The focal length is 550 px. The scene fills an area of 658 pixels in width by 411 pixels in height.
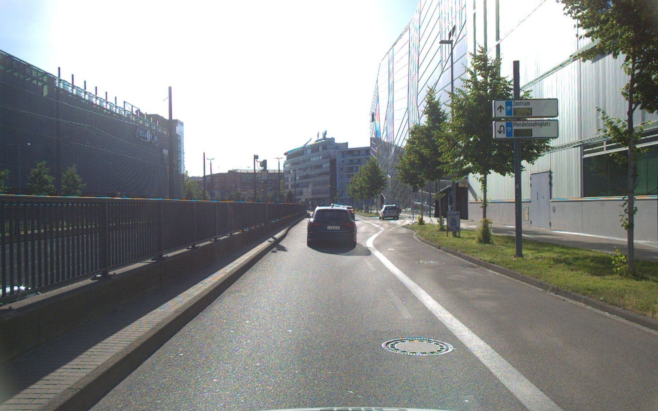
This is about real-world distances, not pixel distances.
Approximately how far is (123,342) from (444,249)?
597 inches

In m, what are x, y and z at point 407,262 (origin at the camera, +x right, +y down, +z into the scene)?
(2.00, 1.56, 15.09)

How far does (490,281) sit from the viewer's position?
1137 centimetres

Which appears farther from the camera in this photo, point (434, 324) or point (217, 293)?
point (217, 293)

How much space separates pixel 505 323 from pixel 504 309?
1.15m

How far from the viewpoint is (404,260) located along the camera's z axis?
15.6 meters

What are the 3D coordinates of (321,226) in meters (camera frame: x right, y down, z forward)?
(-0.45, 0.82, 19.51)

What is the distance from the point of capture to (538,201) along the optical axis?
28.7m

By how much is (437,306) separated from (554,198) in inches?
800

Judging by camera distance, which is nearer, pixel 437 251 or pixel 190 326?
pixel 190 326

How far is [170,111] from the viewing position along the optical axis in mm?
40899

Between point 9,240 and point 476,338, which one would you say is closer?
point 9,240

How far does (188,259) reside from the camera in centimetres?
1080

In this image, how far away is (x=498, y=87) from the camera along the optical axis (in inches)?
805

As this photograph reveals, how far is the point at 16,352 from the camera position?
481 centimetres

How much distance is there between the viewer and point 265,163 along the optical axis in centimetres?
2721

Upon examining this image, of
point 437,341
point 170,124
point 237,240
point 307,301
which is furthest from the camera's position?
point 170,124

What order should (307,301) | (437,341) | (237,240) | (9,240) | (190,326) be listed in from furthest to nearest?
(237,240)
(307,301)
(190,326)
(437,341)
(9,240)

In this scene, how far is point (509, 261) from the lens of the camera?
550 inches

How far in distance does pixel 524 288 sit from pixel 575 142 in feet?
53.2

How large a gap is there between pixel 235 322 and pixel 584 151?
20.6 m

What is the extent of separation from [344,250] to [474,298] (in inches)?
382

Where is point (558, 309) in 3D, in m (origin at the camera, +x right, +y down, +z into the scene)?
(3.38, 1.54, 8.34)
